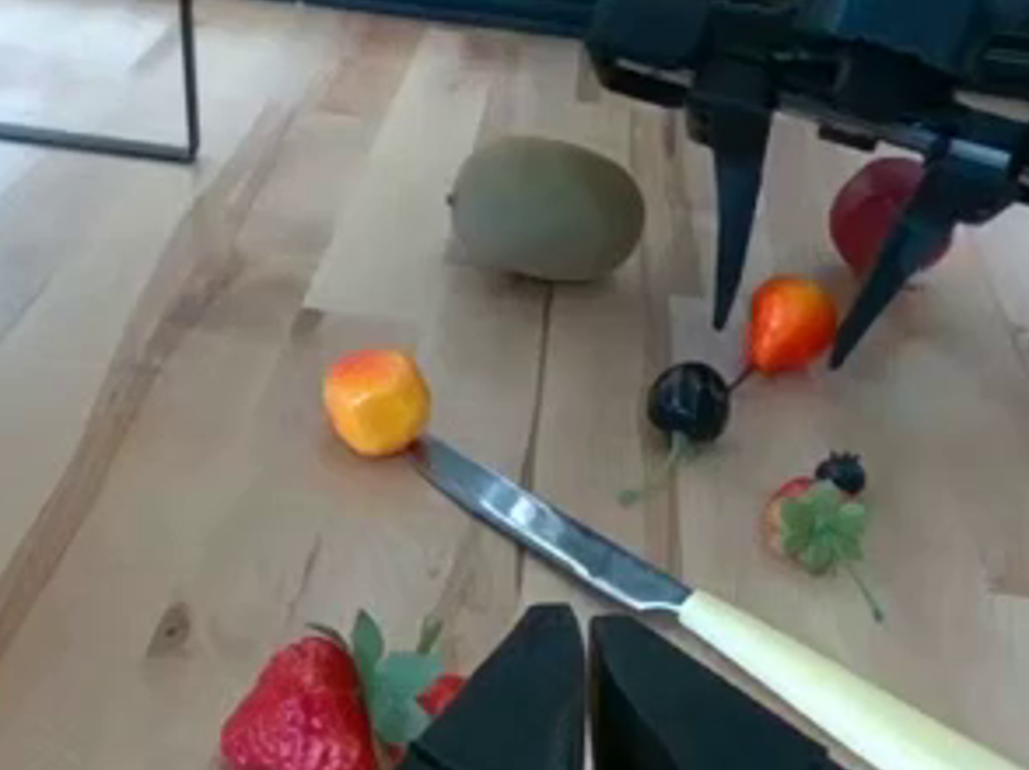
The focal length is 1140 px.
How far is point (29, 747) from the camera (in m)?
0.25
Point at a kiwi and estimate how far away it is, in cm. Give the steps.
Position in the image: (547, 204)
Edge pixels: (454, 192), (643, 226)
Span in pixels = √((643 - 454)² + (226 - 192)²) = 192 px
Real span ≈ 7.1 cm
Depth = focal length × real span / span in pixels = 1140 × 7.1 / 192 = 42.2 cm
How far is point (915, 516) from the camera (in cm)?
34.1
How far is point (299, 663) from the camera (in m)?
0.24
